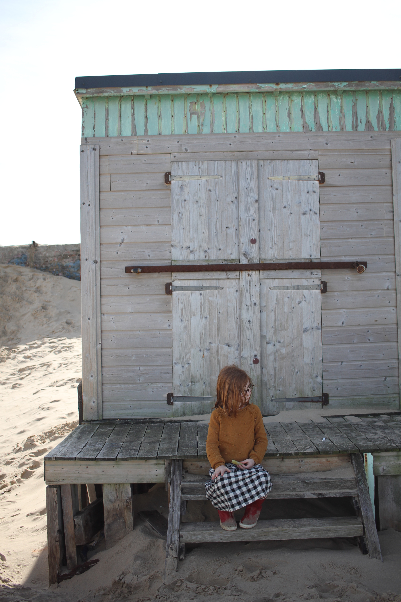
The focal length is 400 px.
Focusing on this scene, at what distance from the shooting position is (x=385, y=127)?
155 inches

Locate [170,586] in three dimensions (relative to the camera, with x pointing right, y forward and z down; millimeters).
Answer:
(-179, 2377, 1683)

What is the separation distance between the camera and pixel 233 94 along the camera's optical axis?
12.7 ft

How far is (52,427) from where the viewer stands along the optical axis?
18.7ft

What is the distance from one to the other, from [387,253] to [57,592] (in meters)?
3.89

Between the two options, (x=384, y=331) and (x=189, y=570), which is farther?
(x=384, y=331)

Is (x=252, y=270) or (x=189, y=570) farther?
(x=252, y=270)

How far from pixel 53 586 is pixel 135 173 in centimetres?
342

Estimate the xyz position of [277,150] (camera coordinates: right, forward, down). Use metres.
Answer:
(0.75, 3.88, -1.45)

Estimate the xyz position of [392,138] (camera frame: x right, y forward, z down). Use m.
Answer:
(1.87, 3.91, -1.58)

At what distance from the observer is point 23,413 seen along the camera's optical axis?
6387mm

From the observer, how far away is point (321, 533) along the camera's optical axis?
2635 mm

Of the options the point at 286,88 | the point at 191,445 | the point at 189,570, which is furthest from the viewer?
the point at 286,88

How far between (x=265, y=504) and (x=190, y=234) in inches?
96.3

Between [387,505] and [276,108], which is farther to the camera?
[276,108]

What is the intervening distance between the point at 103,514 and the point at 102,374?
1.20m

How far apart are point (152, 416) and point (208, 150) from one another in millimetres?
2608

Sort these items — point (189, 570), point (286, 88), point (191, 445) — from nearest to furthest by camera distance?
point (189, 570) < point (191, 445) < point (286, 88)

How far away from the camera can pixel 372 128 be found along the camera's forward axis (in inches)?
154

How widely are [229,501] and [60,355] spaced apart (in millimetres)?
7835

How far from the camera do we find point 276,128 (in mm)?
3891

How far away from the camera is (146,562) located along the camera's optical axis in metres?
2.69

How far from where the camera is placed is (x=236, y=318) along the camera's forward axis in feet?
12.6
